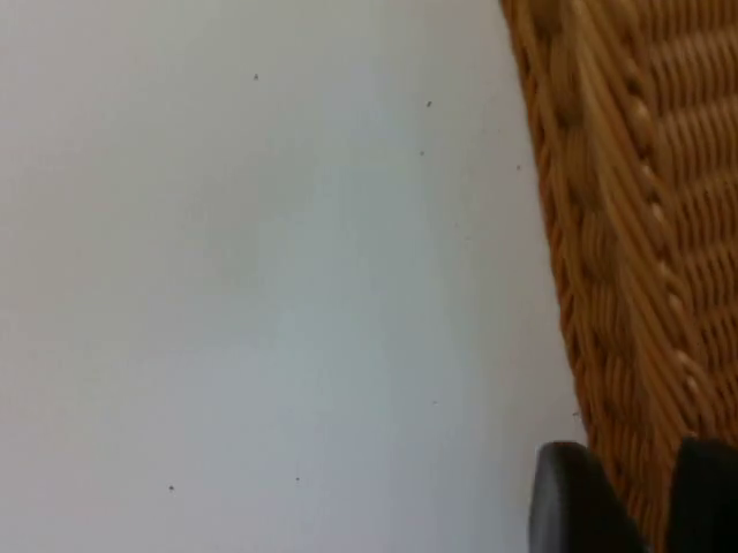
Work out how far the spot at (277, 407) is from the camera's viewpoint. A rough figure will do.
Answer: Roughly 210 millimetres.
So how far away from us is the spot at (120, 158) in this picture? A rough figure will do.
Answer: Roughly 186 millimetres.
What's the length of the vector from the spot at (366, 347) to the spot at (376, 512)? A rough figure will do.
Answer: Roughly 54 millimetres.
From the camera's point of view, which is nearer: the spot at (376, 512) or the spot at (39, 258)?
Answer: The spot at (39, 258).
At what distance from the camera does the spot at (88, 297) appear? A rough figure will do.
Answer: Roughly 185 millimetres.
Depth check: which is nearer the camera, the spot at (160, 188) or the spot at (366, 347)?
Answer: The spot at (160, 188).
